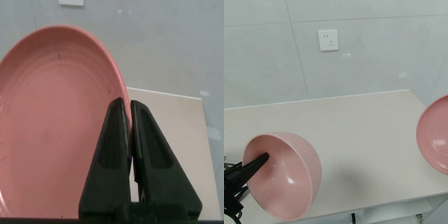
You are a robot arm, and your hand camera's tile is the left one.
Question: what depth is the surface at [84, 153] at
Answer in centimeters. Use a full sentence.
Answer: The range from the camera to the surface at [84, 153] is 16.4 cm.

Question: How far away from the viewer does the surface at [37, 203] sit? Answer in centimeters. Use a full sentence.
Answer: The surface at [37, 203] appears at a camera distance of 18.0 cm.

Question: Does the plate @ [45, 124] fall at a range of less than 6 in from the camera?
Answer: no

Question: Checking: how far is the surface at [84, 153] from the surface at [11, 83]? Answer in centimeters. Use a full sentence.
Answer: A straight line from the surface at [84, 153] to the surface at [11, 83] would be 11.7 cm long.

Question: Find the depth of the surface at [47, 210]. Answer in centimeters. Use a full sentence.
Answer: Along the camera's viewing axis, the surface at [47, 210] is 17.3 cm out.

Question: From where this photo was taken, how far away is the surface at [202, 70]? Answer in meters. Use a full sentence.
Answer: From the viewpoint of this photo, the surface at [202, 70] is 0.590 m away.

